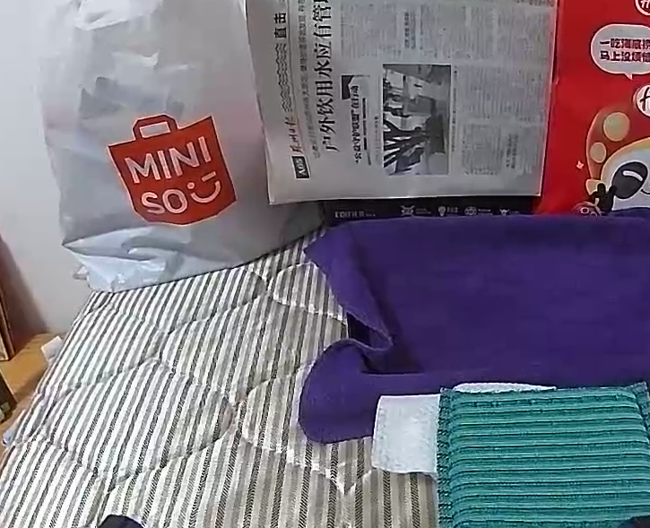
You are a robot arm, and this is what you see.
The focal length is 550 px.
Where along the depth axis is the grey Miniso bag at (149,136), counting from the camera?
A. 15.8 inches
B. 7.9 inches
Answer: A. 15.8 inches
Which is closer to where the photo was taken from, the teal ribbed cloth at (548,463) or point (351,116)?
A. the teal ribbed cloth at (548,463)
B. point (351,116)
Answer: A. the teal ribbed cloth at (548,463)
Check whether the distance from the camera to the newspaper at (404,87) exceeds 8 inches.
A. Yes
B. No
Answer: A. Yes
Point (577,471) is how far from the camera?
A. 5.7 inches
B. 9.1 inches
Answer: B. 9.1 inches
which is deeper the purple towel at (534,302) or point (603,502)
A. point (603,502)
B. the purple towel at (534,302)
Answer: B. the purple towel at (534,302)
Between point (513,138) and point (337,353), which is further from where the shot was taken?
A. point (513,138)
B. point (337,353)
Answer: A. point (513,138)
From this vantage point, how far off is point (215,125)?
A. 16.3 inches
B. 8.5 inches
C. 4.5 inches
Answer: A. 16.3 inches
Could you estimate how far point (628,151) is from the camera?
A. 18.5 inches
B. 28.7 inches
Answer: A. 18.5 inches
